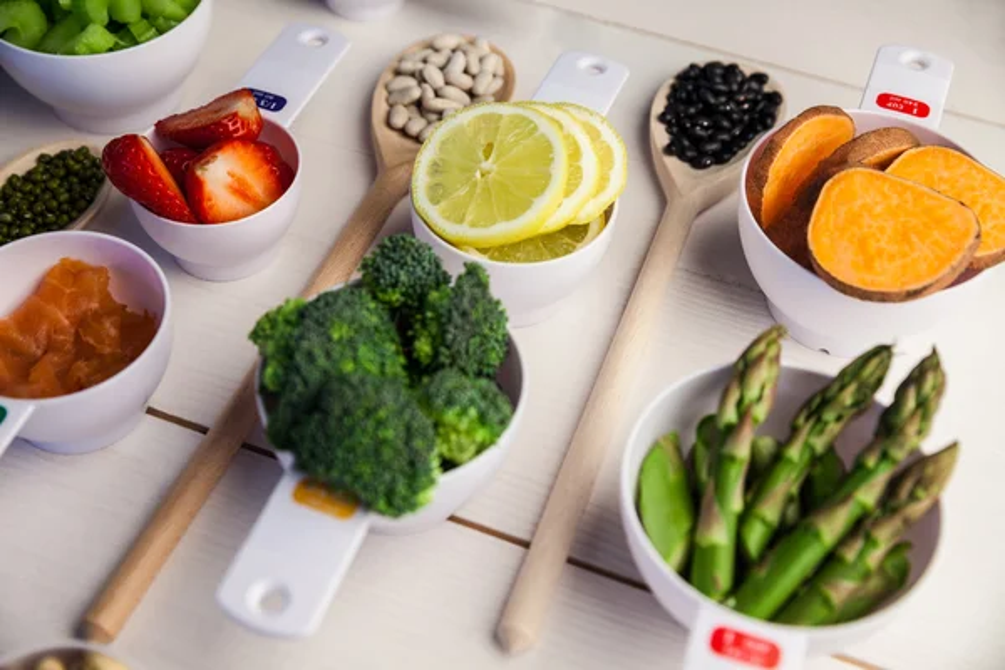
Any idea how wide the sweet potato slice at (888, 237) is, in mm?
Approx. 57 millimeters
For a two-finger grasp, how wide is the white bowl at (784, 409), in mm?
Approx. 104 millimeters
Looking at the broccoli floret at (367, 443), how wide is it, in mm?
Approx. 42 millimeters
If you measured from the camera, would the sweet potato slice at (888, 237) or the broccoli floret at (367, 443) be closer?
The broccoli floret
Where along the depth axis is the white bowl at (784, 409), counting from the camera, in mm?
Approx. 516 millimeters
